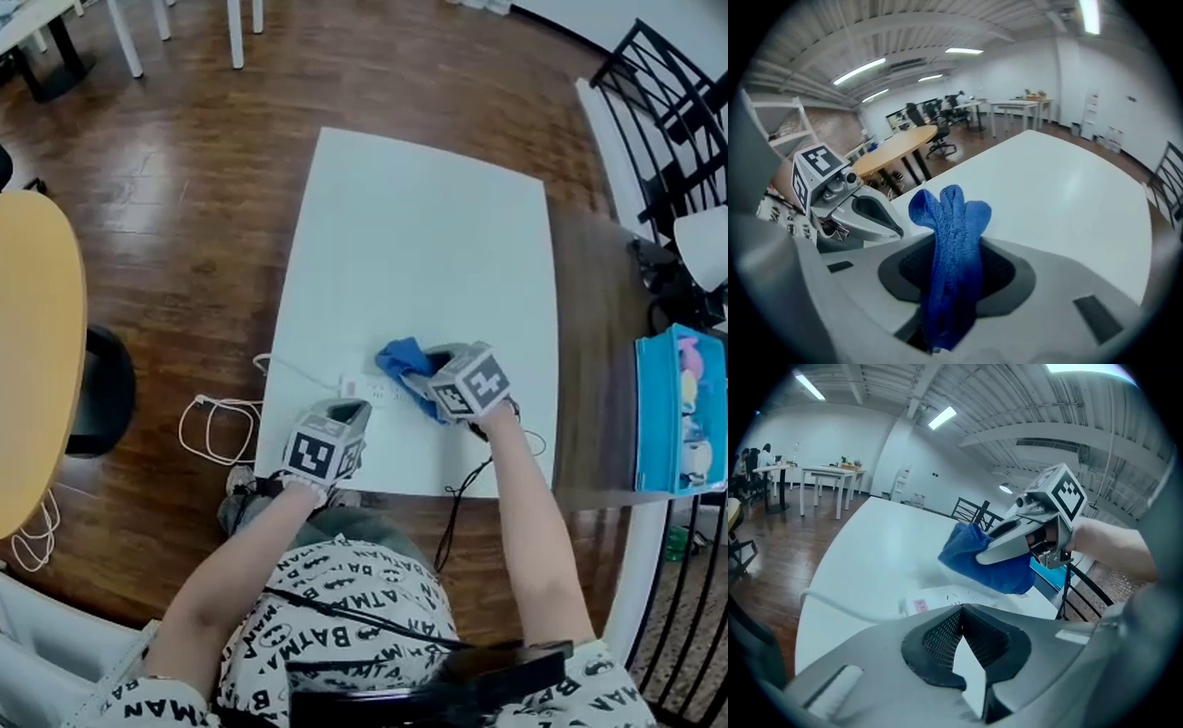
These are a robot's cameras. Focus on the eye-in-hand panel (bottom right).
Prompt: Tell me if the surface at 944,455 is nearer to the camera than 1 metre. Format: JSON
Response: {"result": false}

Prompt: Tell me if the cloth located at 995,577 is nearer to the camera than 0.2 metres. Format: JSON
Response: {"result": true}

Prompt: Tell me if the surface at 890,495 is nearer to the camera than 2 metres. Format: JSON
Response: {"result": false}

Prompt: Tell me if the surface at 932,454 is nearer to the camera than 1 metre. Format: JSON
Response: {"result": false}

